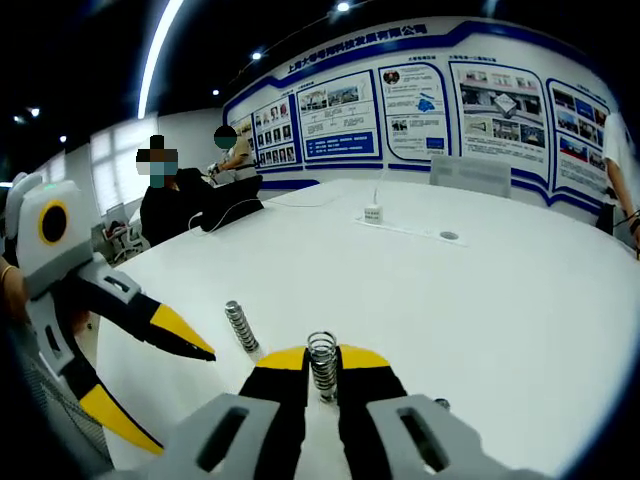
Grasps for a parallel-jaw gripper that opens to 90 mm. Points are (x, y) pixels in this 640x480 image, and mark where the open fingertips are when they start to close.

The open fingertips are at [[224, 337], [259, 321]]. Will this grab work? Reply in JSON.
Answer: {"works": true}

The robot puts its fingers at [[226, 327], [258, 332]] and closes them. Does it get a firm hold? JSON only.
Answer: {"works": true}

